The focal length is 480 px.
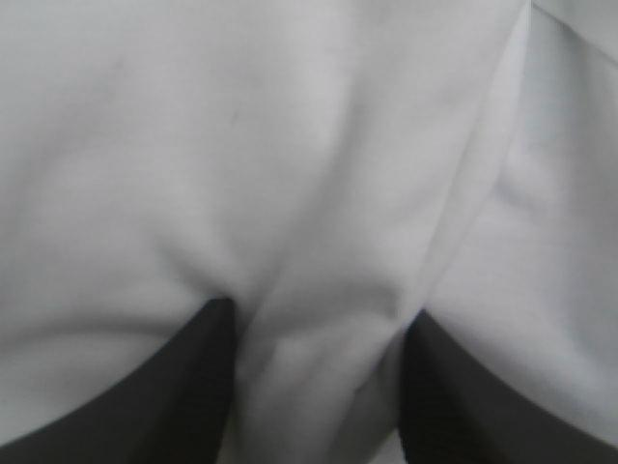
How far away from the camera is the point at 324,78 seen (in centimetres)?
10.9

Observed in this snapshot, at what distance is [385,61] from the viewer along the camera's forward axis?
0.354 feet

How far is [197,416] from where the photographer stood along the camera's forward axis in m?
0.087

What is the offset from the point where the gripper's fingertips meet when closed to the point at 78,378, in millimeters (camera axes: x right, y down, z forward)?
(-61, 11, 2)

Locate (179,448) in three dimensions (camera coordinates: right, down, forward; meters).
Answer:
(-0.020, 0.037, 0.075)

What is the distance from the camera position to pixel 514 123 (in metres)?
0.109

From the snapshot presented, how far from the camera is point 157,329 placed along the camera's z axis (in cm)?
11.9

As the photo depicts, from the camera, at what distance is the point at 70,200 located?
121 mm

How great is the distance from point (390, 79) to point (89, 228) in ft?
0.267

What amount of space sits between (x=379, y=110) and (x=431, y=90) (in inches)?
0.48

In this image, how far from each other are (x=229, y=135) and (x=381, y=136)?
36mm

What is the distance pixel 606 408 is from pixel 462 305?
45 mm

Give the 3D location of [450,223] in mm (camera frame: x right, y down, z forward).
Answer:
(33, 3, 109)

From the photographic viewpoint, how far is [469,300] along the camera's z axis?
11.6cm

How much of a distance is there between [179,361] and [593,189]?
98 millimetres

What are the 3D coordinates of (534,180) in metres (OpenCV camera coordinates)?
(0.052, -0.007, 0.111)

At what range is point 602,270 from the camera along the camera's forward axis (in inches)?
4.49

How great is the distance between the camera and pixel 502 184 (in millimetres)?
111

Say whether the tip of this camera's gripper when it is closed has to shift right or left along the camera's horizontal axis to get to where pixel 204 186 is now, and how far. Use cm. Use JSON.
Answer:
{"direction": "left", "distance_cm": 2.6}

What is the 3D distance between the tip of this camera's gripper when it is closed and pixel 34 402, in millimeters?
75

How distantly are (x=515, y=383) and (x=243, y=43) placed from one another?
0.106m
